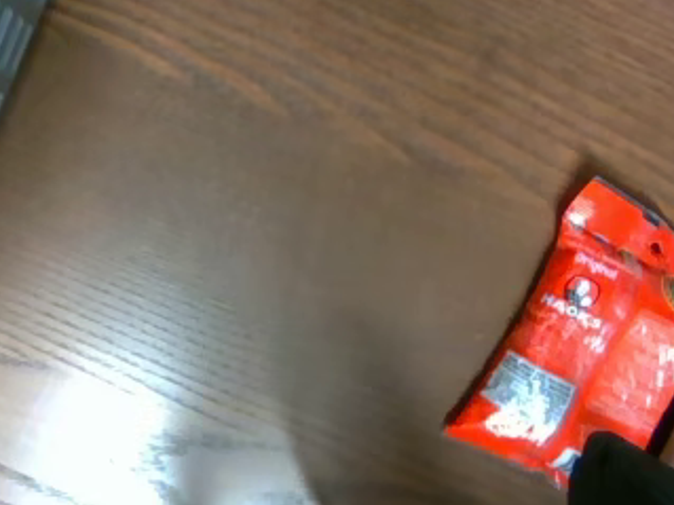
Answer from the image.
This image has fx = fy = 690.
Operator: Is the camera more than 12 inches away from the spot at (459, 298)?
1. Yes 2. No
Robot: 1. Yes
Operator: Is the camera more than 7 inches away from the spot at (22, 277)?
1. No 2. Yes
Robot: 2. Yes
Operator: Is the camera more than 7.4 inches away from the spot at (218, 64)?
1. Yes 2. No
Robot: 1. Yes
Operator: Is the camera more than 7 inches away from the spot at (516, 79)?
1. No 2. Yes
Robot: 2. Yes
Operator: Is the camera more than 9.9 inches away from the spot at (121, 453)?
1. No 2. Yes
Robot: 2. Yes
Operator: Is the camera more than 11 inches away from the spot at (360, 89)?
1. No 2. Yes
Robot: 2. Yes
